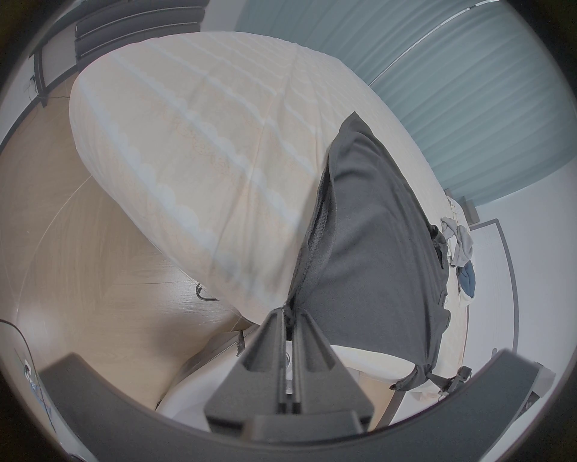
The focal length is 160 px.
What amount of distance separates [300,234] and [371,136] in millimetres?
313

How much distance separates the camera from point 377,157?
27.7 centimetres

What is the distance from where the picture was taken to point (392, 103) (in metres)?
0.96

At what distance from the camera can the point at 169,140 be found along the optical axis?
11.6cm

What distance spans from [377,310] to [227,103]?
33.2 centimetres

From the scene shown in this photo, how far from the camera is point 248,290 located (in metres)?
0.13

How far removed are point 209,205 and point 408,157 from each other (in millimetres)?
764

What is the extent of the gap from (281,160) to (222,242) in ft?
0.37

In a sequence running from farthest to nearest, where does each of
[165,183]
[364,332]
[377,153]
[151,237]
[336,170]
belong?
[377,153], [336,170], [364,332], [151,237], [165,183]

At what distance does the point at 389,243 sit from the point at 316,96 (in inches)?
12.97

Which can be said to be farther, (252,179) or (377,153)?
(377,153)

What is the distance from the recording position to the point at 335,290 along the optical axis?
15.5 cm

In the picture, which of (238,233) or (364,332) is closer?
(238,233)

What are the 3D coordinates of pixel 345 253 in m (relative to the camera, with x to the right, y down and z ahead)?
(0.066, 0.025, 0.171)

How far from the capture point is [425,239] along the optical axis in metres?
0.31

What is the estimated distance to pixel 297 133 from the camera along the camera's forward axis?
20.1 cm

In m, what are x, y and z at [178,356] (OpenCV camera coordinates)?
(-0.374, 0.431, 0.382)

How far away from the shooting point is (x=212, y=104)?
147 millimetres

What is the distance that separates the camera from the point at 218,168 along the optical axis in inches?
5.28

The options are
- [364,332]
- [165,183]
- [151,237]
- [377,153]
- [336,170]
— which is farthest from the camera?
[377,153]

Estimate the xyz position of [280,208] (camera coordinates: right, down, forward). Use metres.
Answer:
(-0.007, -0.023, 0.155)

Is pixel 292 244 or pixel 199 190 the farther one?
pixel 292 244

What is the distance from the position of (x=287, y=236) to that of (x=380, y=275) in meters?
0.15
